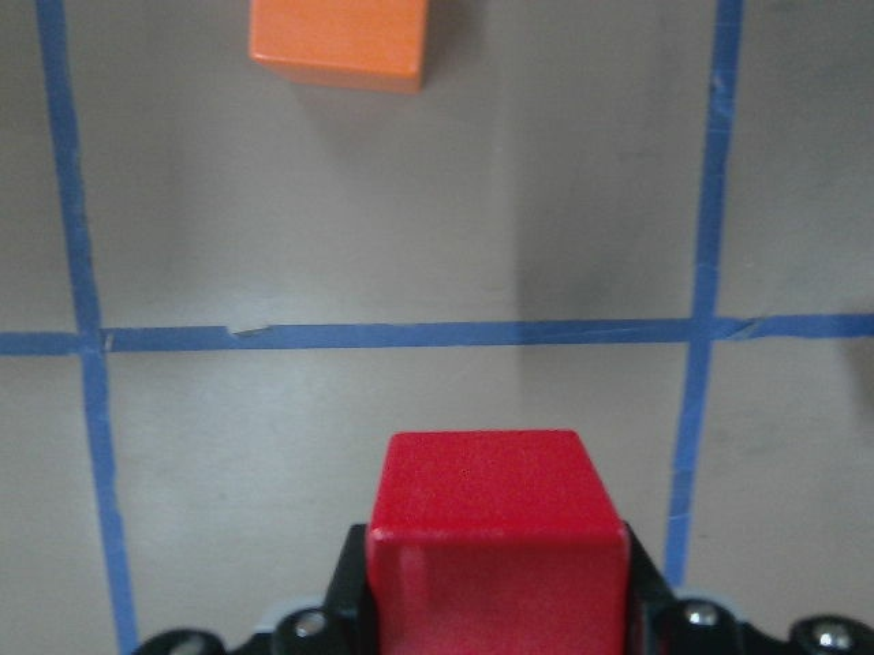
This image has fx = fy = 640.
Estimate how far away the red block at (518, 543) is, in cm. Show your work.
Real span ≈ 5.0 cm
Edge pixels: (366, 543), (627, 543)
Span in pixels = 627 − 366 = 261 px
Distance from the camera = focal length × real span ÷ span in pixels = 640 × 5.0 ÷ 261 = 12.3 cm
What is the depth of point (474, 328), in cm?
25.7
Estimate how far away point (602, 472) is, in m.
0.273
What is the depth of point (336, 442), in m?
0.268
